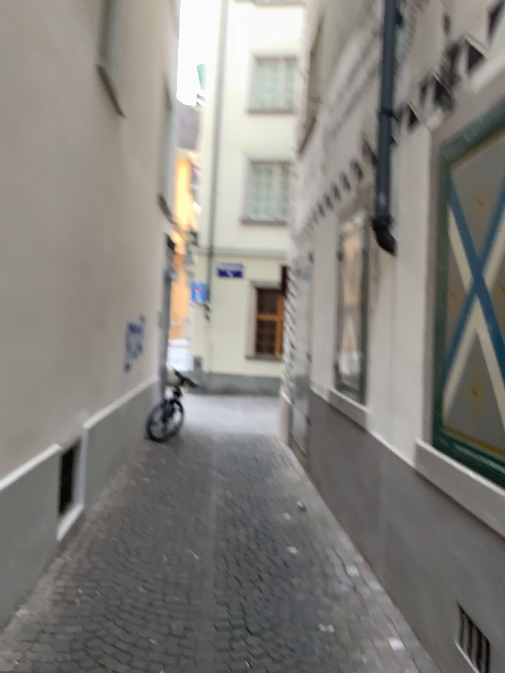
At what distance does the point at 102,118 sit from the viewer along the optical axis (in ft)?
15.4

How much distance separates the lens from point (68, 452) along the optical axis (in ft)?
13.1

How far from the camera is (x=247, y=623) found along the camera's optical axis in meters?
3.05

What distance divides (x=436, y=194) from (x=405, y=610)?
222 cm

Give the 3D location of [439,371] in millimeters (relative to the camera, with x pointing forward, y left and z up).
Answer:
(2771, -906, -176)

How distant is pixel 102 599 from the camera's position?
10.4ft

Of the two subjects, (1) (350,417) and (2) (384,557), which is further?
(1) (350,417)

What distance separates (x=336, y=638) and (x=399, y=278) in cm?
199

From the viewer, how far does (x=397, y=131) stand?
3438mm

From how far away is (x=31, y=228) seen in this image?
2963 mm

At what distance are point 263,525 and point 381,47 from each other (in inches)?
142

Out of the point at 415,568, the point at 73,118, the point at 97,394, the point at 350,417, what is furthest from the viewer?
the point at 97,394

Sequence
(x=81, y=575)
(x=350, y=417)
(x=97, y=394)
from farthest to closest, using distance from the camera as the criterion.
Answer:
(x=97, y=394) > (x=350, y=417) > (x=81, y=575)

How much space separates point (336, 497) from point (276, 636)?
203 cm

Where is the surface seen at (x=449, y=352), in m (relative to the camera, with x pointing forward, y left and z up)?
(2.64, -0.91, -0.08)

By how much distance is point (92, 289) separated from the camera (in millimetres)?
4535

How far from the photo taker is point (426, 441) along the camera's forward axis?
9.64 ft

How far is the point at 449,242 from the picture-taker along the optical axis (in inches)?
104

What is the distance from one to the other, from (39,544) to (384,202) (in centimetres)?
291

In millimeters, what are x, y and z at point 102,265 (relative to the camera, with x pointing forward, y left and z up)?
(4875, 1296, 592)

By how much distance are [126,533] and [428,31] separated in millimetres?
3763

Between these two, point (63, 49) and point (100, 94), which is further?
point (100, 94)
